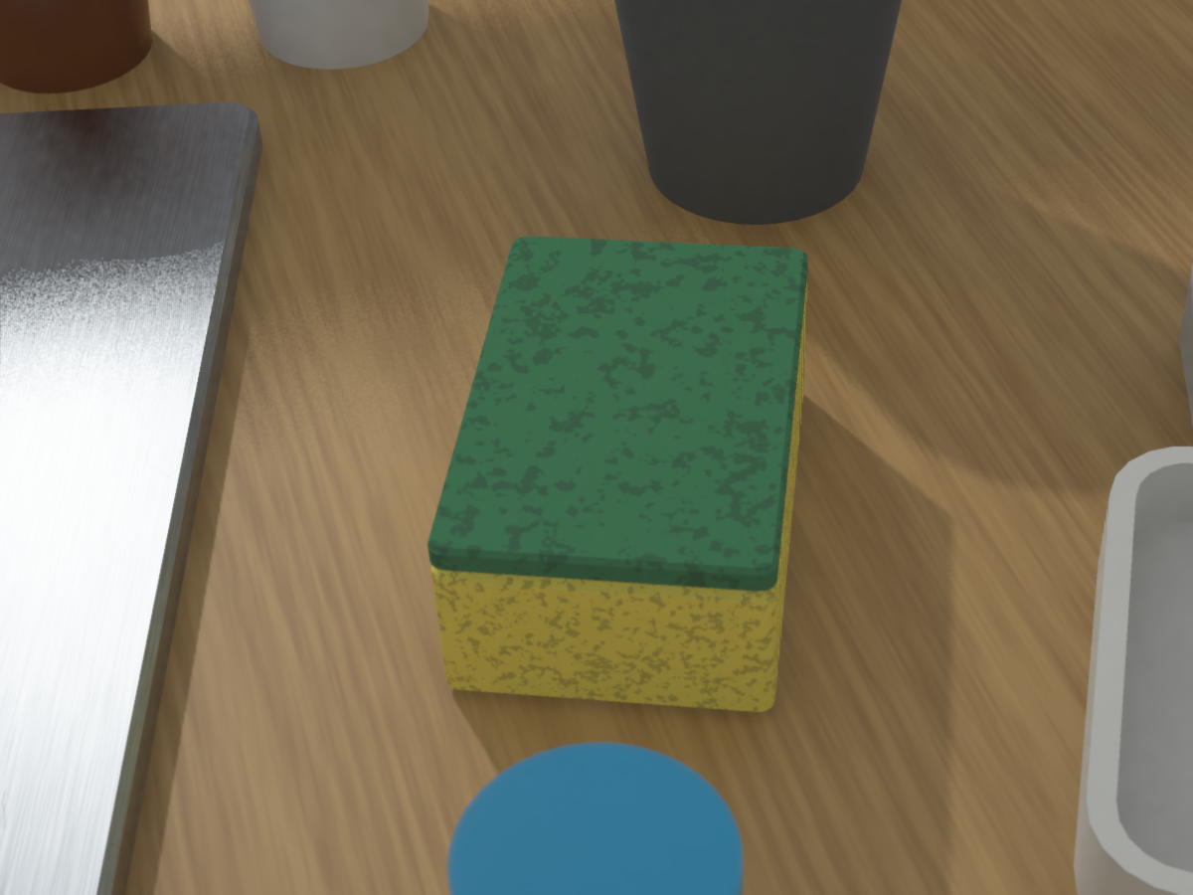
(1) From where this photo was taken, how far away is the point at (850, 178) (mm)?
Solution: Roughly 516 millimeters.
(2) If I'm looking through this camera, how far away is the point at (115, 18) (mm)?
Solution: Roughly 568 millimeters.
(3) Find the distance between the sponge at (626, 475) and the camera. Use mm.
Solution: Roughly 385 millimeters.
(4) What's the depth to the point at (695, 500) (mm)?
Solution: Roughly 379 millimeters.
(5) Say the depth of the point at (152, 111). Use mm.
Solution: Roughly 543 millimeters.
